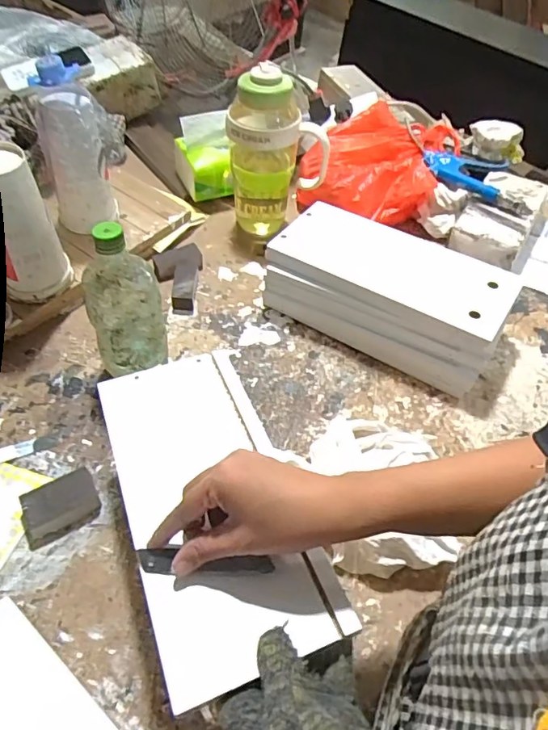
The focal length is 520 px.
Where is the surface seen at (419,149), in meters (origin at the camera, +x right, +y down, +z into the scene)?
(0.236, -0.350, 0.838)

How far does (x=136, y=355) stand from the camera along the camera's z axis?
589mm

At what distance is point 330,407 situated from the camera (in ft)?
2.01

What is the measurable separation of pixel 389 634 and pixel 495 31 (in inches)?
81.88

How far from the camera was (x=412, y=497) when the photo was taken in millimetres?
336

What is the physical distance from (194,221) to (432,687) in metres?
0.69

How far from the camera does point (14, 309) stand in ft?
2.11

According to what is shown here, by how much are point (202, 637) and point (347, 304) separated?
41.1cm

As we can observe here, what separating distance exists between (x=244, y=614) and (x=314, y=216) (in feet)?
1.68

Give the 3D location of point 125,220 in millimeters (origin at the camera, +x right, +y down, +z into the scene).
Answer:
(-218, -212, 759)

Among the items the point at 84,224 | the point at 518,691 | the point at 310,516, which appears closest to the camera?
the point at 518,691

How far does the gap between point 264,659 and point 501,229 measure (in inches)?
25.43

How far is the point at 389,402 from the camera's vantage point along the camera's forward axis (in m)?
0.61

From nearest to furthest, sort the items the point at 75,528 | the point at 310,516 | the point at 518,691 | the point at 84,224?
the point at 518,691 → the point at 310,516 → the point at 75,528 → the point at 84,224

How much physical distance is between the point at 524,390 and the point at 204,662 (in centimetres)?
47.9

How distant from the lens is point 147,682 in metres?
0.43

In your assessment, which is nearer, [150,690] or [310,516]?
[310,516]

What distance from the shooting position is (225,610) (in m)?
0.35

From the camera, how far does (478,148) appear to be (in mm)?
882

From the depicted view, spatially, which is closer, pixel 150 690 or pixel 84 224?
pixel 150 690

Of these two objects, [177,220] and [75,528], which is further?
[177,220]

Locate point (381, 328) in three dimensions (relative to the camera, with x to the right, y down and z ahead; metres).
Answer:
(0.131, -0.045, 0.629)

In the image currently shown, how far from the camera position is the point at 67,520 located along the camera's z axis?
0.51m
